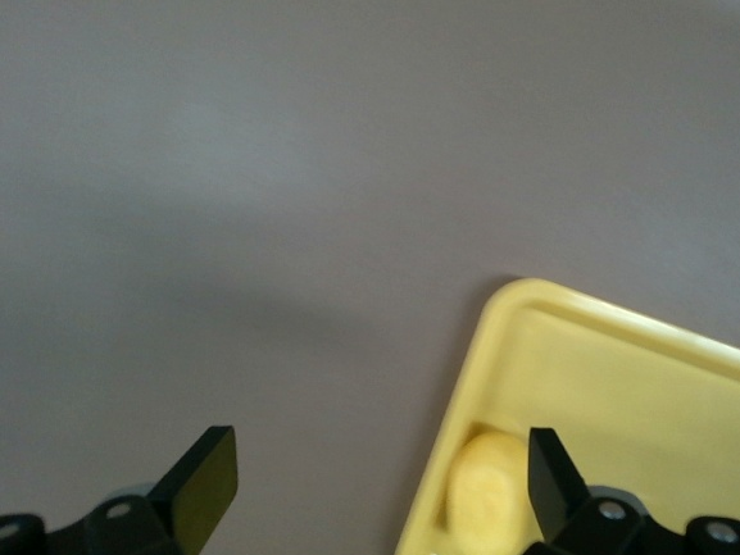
gripper to the potato move?? left right up down fwd back
[cm]

Looks like 6.0 cm right, 11.8 cm down and 17.6 cm forward.

